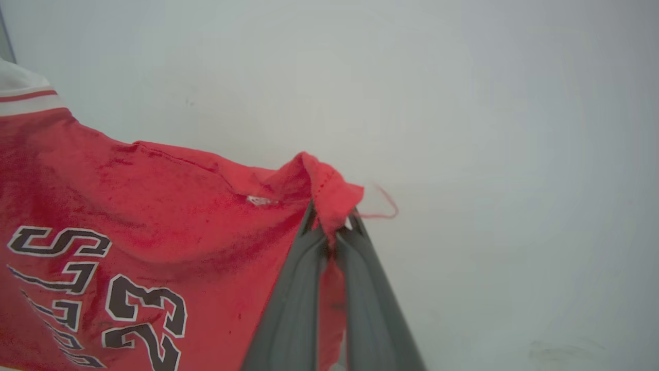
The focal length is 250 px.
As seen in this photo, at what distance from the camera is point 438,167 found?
0.338 metres

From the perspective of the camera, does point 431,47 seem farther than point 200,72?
No

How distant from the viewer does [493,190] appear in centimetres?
32.4

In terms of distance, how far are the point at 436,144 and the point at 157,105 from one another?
19.66 inches

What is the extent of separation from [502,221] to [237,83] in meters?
0.438

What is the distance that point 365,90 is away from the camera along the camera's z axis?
0.336m

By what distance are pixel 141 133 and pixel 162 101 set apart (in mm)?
105

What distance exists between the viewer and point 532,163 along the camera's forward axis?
0.975ft

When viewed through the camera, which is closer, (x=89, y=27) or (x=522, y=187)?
(x=522, y=187)

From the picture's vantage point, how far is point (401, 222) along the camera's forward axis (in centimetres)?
38.7

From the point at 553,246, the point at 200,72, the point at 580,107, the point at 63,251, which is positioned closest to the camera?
the point at 63,251

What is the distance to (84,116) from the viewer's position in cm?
57.0

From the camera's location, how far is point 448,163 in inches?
13.06

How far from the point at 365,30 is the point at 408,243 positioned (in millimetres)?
310

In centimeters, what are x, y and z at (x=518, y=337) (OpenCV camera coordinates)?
(30.7, 25.2, 38.9)

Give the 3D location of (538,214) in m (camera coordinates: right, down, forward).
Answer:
(0.269, 0.042, 0.314)

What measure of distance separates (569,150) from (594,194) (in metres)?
0.062

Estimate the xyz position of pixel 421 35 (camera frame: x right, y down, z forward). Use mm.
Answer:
(112, -174, 299)

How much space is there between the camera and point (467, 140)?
1.033 ft

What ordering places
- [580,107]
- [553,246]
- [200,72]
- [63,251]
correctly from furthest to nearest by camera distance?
[200,72]
[553,246]
[580,107]
[63,251]

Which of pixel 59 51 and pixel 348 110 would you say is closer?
pixel 348 110

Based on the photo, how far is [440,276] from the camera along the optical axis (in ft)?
1.304

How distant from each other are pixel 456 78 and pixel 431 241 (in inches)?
9.06
